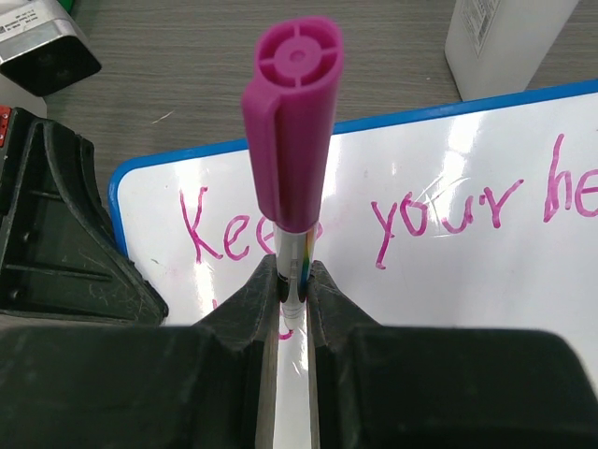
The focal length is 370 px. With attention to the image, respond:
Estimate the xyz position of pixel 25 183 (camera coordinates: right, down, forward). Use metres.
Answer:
(-0.135, -0.020, 0.178)

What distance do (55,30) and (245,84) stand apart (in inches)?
7.67

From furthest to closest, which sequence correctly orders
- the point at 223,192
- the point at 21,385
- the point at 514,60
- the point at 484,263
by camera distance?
the point at 514,60, the point at 223,192, the point at 484,263, the point at 21,385

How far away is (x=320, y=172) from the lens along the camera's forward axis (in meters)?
0.07

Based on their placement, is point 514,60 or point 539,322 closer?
point 539,322

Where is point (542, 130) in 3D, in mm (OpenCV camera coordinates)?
(108, -42, 161)

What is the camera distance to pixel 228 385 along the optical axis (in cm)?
5.1

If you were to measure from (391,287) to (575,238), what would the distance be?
82 mm

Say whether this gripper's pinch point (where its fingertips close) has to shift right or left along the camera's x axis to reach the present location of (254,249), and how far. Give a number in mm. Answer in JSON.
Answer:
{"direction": "left", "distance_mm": 21}

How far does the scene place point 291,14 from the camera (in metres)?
0.38

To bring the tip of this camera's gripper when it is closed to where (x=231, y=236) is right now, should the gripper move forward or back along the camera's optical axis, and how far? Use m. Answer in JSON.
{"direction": "forward", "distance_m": 0.045}

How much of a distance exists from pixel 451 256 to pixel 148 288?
159 mm

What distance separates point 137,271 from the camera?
0.20 m

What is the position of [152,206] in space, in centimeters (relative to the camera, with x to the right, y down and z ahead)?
(-8.1, -1.0, 20.0)

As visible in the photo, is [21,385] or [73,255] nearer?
[21,385]

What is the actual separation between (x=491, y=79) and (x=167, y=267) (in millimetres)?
262

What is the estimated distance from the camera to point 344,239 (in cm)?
18.0

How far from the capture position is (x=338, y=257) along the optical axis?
18.0cm

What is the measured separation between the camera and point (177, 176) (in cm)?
19.6

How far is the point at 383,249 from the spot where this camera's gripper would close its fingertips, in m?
0.05

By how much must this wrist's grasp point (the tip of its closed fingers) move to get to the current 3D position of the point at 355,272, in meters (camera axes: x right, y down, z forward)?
(0.030, 0.006, 0.029)

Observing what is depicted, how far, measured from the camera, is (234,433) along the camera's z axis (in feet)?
0.20

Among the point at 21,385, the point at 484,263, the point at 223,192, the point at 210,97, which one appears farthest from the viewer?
the point at 210,97

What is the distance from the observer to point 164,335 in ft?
0.11

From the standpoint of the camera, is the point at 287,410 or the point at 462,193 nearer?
the point at 462,193

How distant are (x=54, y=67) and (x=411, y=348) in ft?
0.79

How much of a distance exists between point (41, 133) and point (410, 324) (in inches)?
8.14
